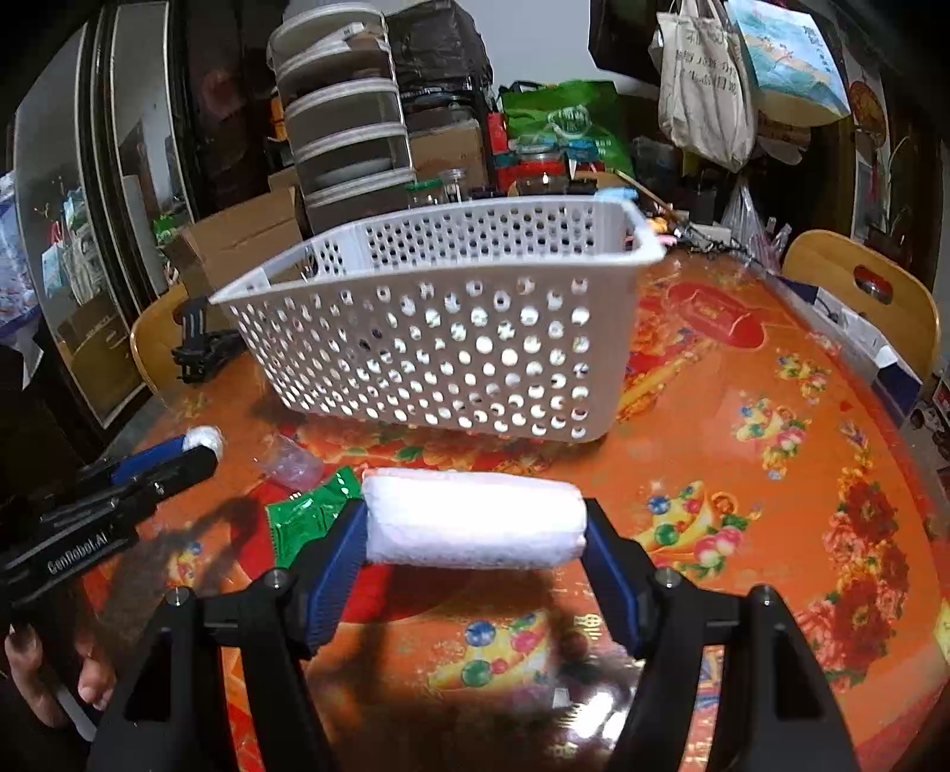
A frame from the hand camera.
Judging by the image, how wide do you think the white roll located at [427, 518] is in mm?
=> 31
the white roll located at [427, 518] vs the basket located at [490, 317], which is further away
=> basket
Please report the distance between the lens and the green packet located at [301, 518]. [mm]
=> 195
